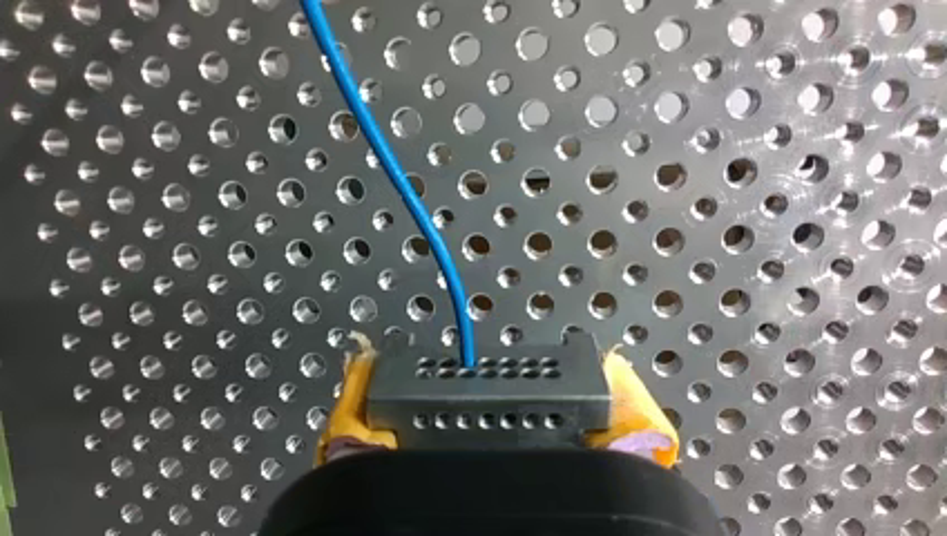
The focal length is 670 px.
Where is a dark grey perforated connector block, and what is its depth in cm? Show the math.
Position in the image: (528, 400)
Opposite edges: (369, 391), (608, 391)
Size in the image = 608 − 369 = 239 px
Actual size ≈ 4.3 cm
Depth = focal length × actual size ÷ size in the image = 670 × 4.3 ÷ 239 = 12.1 cm
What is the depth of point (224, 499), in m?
0.25
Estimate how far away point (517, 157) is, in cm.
20.8
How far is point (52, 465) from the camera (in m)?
0.26
